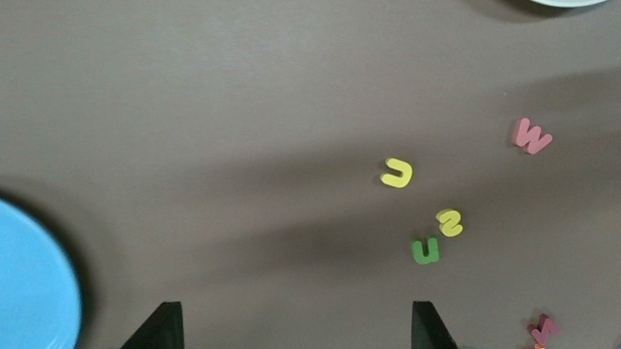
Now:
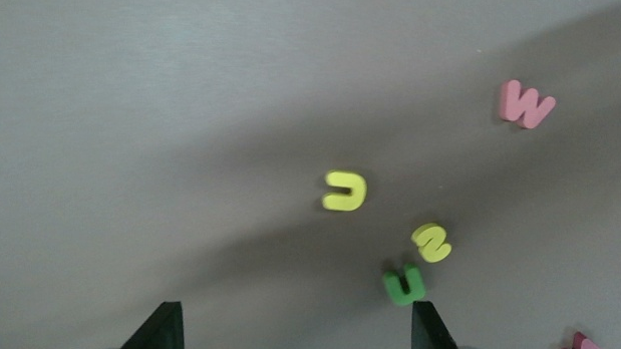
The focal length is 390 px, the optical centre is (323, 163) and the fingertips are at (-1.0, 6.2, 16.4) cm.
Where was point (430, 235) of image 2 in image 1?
[450, 216]
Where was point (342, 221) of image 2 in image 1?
[391, 194]
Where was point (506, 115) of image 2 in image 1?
[516, 142]
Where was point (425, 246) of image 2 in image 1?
[445, 223]
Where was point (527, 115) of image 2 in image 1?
[531, 144]
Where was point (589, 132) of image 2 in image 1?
[573, 164]
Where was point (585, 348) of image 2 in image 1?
[546, 325]
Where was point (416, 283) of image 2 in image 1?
[434, 249]
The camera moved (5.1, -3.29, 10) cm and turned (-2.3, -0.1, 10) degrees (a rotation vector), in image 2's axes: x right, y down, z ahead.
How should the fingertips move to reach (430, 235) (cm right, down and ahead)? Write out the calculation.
Same point in image 1: (450, 216)
Lens distortion: small
Without the rotation = (450, 216) rotated by (2.3, 0.1, -10) degrees = (456, 177)
Parallax in y = 177 - 235 = -58 px
Pixels from centre = 177 - 163 = 14 px
Depth = (focal length * move down - pixels from centre * move ahead) / parallax = (390 * (-3.29) - 14 * 10) / (-58) = (-1283.1 - 140) / (-58) = -1423.1 / (-58) = 24.5 cm
Right of the camera = (x - centre x) * depth / focal length = (430 - 323) * 24.5 / 390 = 6.7 cm
Down from the camera = (y - centre y) * depth / focal length = (235 - 163) * 24.5 / 390 = 4.5 cm
From the fingertips = (right, down, depth) - fingertips = (6.7, 4.5, 24.5) - (-1.0, 6.2, 16.4) = (7.7, -1.7, 8.1) cm
Between the fingers? no
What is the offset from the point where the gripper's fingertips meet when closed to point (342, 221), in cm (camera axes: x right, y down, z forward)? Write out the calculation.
Same point in image 1: (391, 194)
Lens distortion: small
Without the rotation = (391, 194) rotated by (2.3, 0.1, -10) degrees = (395, 166)
Parallax in y = 166 - 221 = -55 px
Pixels from centre = 166 - 163 = 3 px
Depth = (focal length * move down - pixels from centre * move ahead) / parallax = (390 * (-3.29) - 3 * 10) / (-55) = (-1283.1 - 30) / (-55) = -1313.1 / (-55) = 23.9 cm
Right of the camera = (x - centre x) * depth / focal length = (342 - 323) * 23.9 / 390 = 1.2 cm
Down from the camera = (y - centre y) * depth / focal length = (221 - 163) * 23.9 / 390 = 3.6 cm
From the fingertips = (right, down, depth) - fingertips = (1.2, 3.6, 23.9) - (-1.0, 6.2, 16.4) = (2.2, -2.6, 7.5) cm
Between the fingers? no
